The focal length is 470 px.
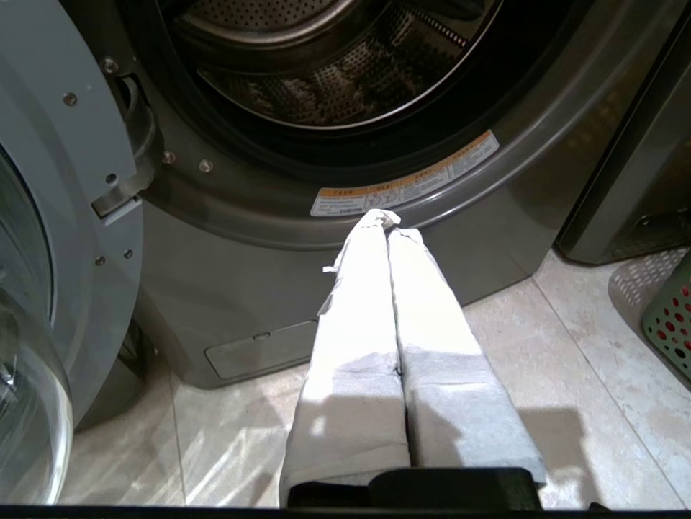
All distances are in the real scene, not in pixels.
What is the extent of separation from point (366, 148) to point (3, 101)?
1.245 ft

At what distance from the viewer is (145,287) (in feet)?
1.724

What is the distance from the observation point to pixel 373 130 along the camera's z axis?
594 mm

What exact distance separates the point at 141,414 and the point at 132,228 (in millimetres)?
497

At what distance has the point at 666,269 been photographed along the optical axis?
0.894 m

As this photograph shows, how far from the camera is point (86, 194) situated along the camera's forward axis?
1.039ft

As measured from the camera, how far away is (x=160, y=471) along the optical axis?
0.695 m

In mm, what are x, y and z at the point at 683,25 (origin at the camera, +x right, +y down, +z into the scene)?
(394, -273, 546)

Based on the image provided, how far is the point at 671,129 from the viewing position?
2.101 ft

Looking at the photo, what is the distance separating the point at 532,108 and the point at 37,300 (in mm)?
540

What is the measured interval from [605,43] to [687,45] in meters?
0.134

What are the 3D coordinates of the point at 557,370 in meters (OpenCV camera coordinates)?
(0.356, 0.185, 0.784)

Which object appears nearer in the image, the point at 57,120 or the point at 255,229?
the point at 57,120

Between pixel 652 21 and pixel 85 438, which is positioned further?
pixel 85 438

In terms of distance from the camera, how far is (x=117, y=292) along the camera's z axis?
38.4 cm

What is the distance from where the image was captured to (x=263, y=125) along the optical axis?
1.643 feet

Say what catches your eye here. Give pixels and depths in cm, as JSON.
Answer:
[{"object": "pale tiled floor", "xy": [566, 374], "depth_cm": 77.9}]

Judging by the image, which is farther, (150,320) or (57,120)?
(150,320)
